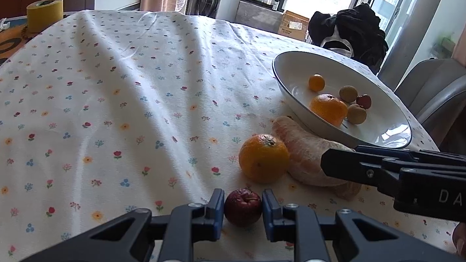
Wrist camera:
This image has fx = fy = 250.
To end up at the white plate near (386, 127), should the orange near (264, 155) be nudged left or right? Right
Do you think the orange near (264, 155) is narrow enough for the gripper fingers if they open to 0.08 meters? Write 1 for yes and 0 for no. 1
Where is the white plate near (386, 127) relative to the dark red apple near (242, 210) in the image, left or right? Right
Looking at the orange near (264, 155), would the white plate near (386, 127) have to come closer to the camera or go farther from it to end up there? Closer
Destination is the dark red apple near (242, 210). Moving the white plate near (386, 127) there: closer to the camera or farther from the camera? Closer
